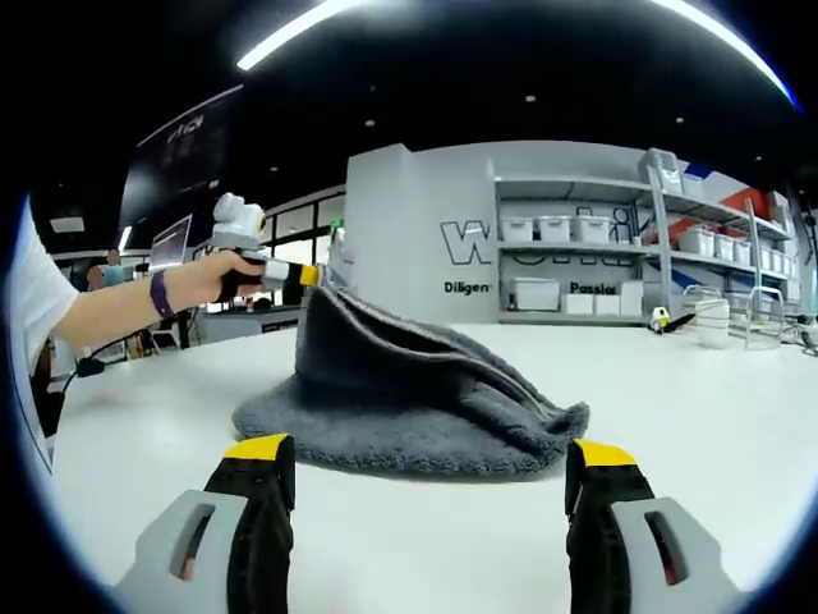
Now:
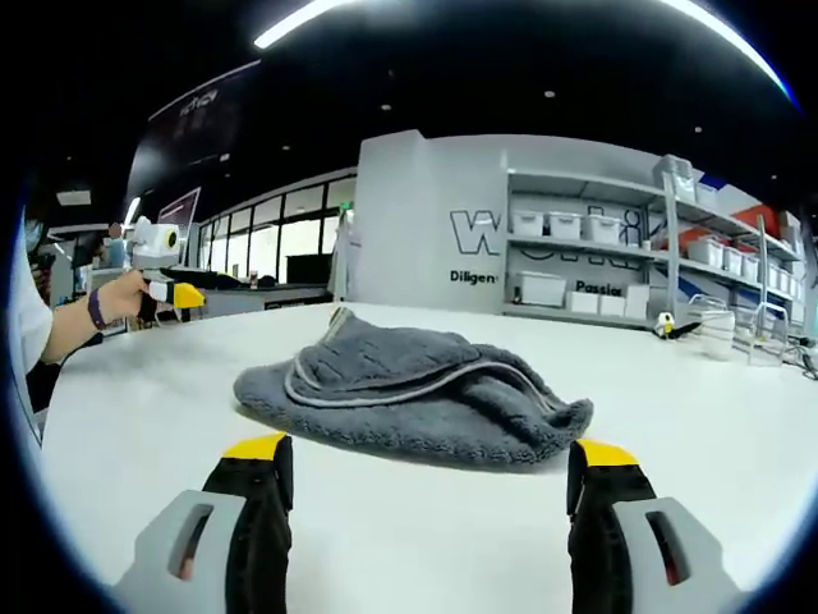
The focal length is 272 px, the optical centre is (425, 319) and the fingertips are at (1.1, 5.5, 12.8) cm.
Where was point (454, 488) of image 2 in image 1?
[454, 501]
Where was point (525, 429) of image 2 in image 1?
[526, 438]
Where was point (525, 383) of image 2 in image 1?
[521, 392]
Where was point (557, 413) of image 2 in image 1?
[556, 420]
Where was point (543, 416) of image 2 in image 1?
[542, 423]
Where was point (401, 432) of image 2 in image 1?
[405, 454]
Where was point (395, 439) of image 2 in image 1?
[400, 461]
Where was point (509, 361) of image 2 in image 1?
[504, 368]
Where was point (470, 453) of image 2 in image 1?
[475, 468]
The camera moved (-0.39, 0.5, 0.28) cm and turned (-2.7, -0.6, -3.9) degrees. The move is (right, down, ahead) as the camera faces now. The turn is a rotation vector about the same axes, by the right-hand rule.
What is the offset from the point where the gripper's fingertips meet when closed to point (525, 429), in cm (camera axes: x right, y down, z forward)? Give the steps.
In image 1: (526, 438)
Lens distortion: too large to triangulate
Depth by eye ≈ 17.5 cm
Right of the camera ≈ 7.3 cm
Down from the camera ≈ 7.9 cm
Offset = (right, down, depth) - fingertips = (7.3, 7.9, 17.5) - (1.1, 5.5, 12.8) = (6.2, 2.4, 4.7) cm
Between the fingers? no
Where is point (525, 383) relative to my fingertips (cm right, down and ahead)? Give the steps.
In image 1: (521, 392)
Lens distortion: small
With the camera's turn undone = (521, 392) rotated by (2.7, 0.6, 3.9) degrees = (518, 385)
Parallax in x = 518 - 525 = -7 px, too small to triangulate
Depth by eye ≈ 24.6 cm
Right of the camera ≈ 9.8 cm
Down from the camera ≈ 6.2 cm
Offset = (right, down, depth) - fingertips = (9.8, 6.2, 24.6) - (1.1, 5.5, 12.8) = (8.7, 0.7, 11.8) cm
Between the fingers? no
